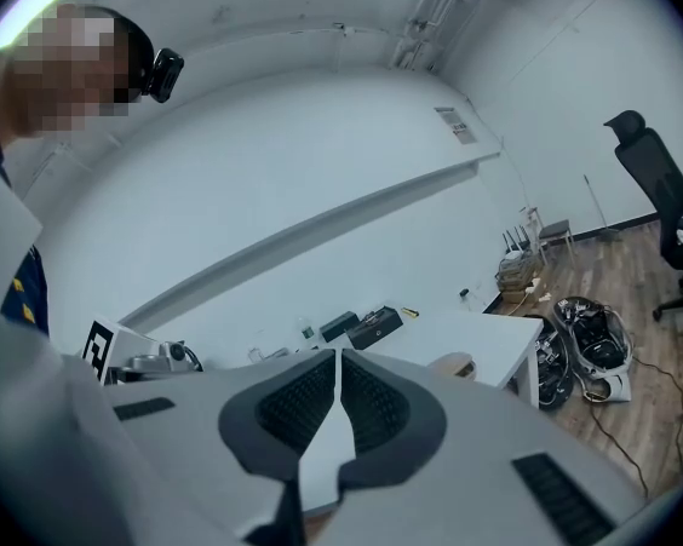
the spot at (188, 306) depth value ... 100.0 centimetres
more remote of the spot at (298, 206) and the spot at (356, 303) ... the spot at (356, 303)
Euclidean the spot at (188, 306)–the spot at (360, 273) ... 118.9 centimetres
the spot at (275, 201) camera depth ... 104.8 centimetres
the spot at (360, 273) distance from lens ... 127.2 centimetres
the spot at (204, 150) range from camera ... 96.5 centimetres
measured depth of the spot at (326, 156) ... 113.8 centimetres
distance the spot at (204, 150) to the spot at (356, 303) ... 155.5 centimetres
